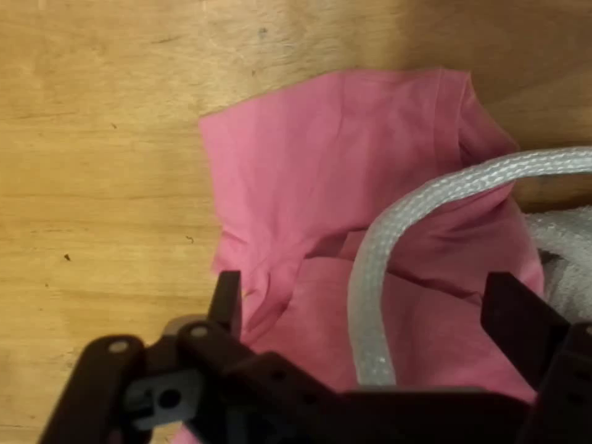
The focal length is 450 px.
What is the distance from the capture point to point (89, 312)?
0.995 ft

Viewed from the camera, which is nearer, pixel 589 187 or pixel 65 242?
pixel 589 187

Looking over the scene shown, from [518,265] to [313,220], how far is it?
105 millimetres

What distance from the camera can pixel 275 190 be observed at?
258mm

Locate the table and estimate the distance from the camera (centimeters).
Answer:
(36, 184), 27.6 centimeters

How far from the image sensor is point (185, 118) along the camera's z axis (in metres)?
0.255

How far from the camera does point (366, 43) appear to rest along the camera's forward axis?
23.5 centimetres

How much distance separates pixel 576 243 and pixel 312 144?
13.9 centimetres

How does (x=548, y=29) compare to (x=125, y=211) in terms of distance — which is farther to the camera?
(x=125, y=211)

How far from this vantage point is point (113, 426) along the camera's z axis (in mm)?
83

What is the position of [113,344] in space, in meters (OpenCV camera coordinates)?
(-0.043, 0.029, 0.104)

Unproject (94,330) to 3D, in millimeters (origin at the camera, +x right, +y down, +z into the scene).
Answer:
(-139, 75, 307)

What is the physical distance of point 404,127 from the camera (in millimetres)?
240

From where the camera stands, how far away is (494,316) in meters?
0.155

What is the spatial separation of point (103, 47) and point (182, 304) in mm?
162

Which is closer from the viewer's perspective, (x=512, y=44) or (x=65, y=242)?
(x=512, y=44)

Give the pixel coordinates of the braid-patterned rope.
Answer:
(440,192)

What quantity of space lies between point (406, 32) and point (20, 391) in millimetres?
357

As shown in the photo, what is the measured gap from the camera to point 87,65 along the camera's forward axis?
0.820ft
